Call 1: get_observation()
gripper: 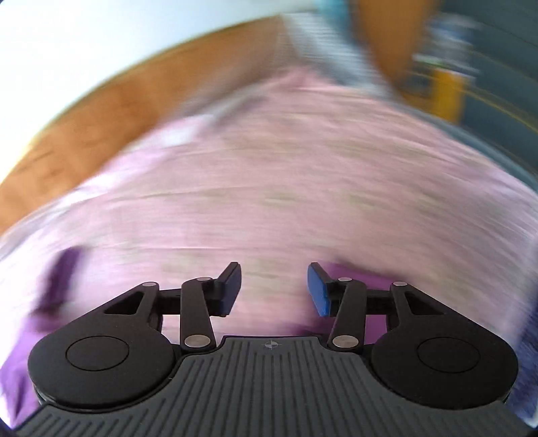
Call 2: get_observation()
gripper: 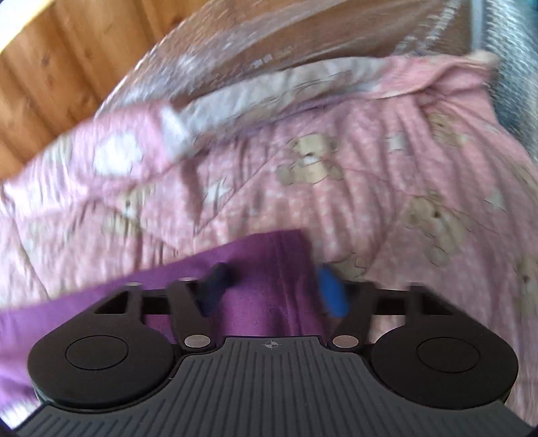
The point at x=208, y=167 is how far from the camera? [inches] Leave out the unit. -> 8.6
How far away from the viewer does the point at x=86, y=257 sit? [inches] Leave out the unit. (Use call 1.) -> 15.8
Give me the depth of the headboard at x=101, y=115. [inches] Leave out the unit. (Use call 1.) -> 16.5
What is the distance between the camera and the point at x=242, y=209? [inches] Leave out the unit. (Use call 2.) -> 7.7
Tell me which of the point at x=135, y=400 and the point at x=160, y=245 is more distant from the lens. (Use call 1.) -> point at x=160, y=245
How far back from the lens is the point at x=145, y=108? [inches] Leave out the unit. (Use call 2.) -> 7.8
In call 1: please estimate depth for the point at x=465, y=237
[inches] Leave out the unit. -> 10.7
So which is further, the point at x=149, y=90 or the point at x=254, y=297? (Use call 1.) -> point at x=149, y=90
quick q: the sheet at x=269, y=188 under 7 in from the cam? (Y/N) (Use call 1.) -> N.
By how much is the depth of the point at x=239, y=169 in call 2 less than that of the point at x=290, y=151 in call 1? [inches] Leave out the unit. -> 10.1
